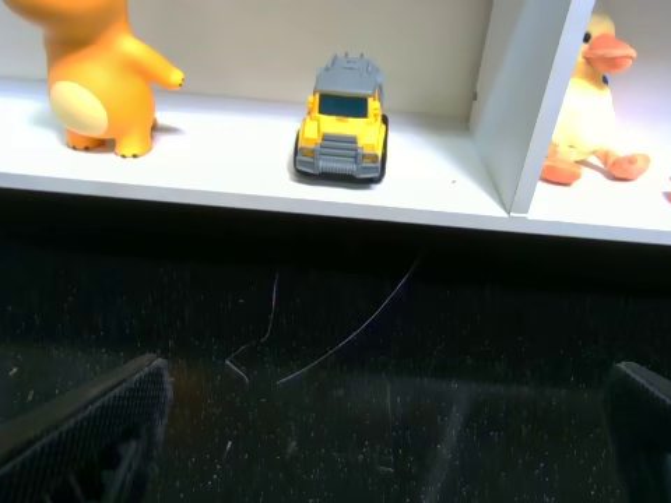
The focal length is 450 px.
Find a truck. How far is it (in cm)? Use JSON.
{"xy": [343, 133], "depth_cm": 29.3}
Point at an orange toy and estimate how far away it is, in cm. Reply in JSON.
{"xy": [106, 67], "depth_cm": 28.8}
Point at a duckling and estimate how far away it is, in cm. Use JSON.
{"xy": [585, 132], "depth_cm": 33.9}
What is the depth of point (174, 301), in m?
0.34
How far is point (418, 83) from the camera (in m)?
0.44
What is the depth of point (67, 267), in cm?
36.6
